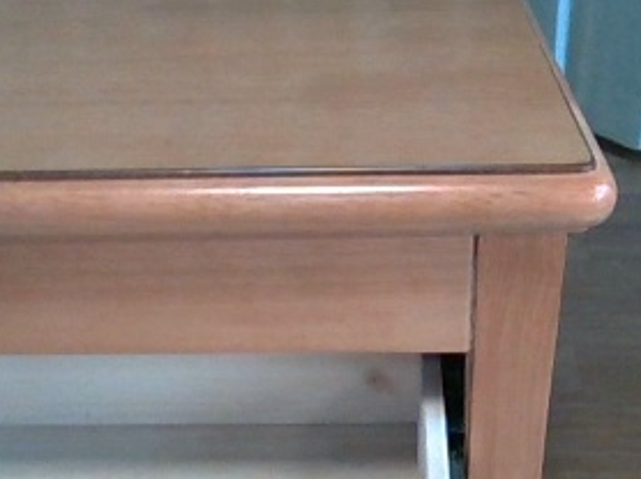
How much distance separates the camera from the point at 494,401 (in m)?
0.41

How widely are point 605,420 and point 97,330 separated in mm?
706

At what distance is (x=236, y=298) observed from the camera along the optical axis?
39.4cm

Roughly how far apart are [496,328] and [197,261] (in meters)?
0.13

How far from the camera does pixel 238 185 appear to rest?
36.3 cm

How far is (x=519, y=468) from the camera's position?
0.43 meters

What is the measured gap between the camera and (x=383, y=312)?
1.291ft

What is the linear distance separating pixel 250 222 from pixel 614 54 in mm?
1302

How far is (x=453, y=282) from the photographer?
384mm

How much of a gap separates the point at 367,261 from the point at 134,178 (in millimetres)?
99

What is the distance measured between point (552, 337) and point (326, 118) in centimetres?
13.9

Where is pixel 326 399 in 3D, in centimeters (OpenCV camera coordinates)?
(0.4, 9.1, 51.5)

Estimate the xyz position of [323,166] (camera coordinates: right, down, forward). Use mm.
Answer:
(2, -28, 366)

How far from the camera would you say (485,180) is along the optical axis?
35.6 cm

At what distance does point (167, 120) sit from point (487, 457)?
216 millimetres

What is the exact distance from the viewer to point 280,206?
0.36 metres

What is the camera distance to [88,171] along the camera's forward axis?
0.37m

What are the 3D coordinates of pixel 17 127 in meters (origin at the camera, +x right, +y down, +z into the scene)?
(-0.133, -0.049, 0.419)
